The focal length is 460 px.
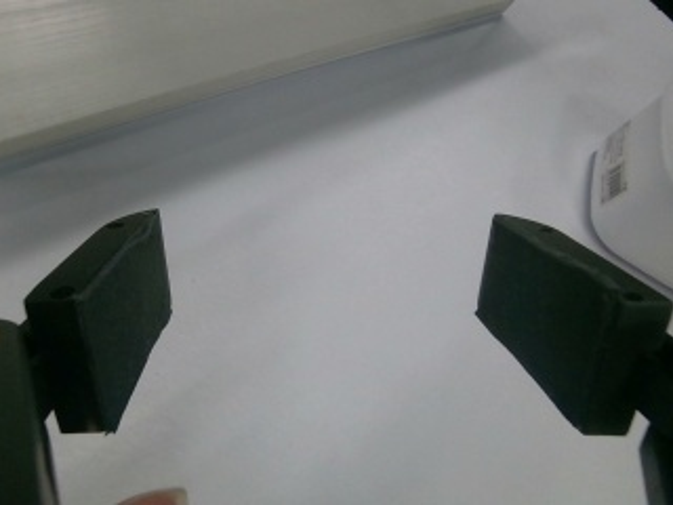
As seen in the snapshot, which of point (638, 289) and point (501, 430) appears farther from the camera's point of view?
point (501, 430)

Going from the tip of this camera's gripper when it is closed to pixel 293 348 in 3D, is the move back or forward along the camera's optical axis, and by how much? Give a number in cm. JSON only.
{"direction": "forward", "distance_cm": 8.1}

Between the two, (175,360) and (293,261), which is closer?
(175,360)

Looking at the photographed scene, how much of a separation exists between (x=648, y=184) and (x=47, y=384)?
0.958 feet

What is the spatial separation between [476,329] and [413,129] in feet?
0.41

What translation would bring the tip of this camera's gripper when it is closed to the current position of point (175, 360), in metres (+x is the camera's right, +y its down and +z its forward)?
(-0.062, 0.040, 0.060)

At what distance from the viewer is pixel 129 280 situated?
8.3 centimetres

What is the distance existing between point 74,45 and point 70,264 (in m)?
0.17

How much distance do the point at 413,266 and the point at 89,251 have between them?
177 mm

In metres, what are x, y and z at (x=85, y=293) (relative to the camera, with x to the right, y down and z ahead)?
(-0.039, 0.006, 0.067)

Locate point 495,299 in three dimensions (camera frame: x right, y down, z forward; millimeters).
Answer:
(35, 11, 106)

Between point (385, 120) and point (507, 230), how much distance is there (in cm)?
19.1

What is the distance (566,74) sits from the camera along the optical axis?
1.230ft

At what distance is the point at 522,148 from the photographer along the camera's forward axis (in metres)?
0.31

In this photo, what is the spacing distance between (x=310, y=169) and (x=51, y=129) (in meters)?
0.12

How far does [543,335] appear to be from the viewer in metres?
0.09

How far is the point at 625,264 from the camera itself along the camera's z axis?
0.29 metres

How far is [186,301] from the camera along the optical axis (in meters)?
0.18

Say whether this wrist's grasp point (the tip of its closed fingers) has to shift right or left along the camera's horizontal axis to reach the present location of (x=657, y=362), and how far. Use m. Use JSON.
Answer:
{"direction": "right", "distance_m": 0.052}

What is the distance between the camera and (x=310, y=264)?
21.4 cm

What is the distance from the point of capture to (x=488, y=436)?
0.686 feet

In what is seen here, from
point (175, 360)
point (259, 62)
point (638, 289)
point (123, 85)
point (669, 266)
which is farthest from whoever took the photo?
point (669, 266)

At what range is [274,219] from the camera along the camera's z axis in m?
0.22

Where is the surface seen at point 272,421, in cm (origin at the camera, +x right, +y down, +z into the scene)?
(-2.5, 6.6, 17.6)

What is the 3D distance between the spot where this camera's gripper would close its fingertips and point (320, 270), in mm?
103

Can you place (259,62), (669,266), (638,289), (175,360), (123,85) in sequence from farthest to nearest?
(669,266), (259,62), (123,85), (175,360), (638,289)

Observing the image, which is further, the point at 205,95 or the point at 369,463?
the point at 205,95
